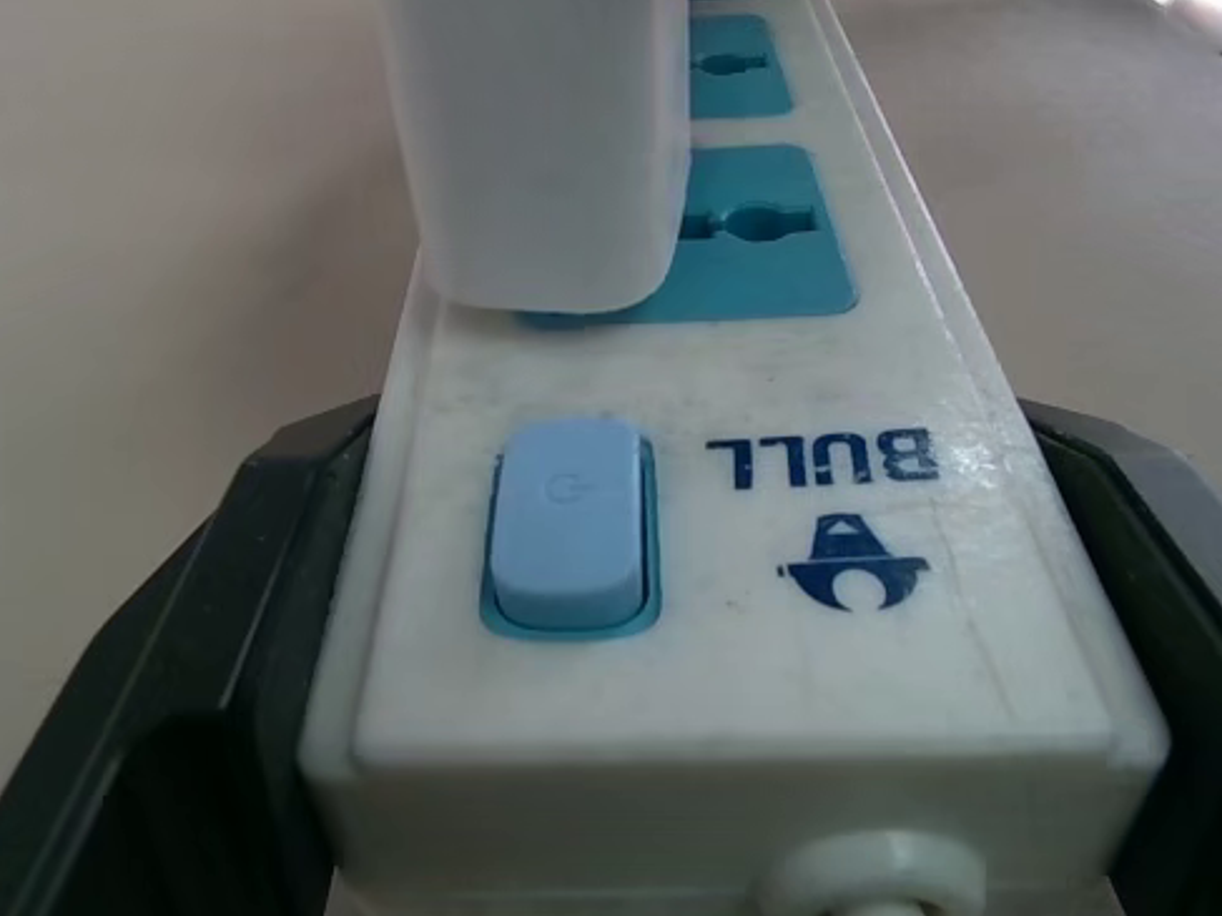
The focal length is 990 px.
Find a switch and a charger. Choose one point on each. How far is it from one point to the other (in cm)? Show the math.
Switch: pixel (570, 528), depth: about 7.1 cm
Charger: pixel (508, 28), depth: about 7.2 cm
Difference in the image plane: about 3.6 cm
Depth difference = 7.2 - 7.1 = 0.1 cm
Total distance = sqrt(difference in the image plane^2 + depth difference^2) = sqrt(3.6^2 + 0.1^2) = 3.6 cm
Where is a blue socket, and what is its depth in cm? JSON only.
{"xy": [751, 227], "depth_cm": 10.9}
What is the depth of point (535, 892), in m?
0.070
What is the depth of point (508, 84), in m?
0.075
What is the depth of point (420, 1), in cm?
7.1
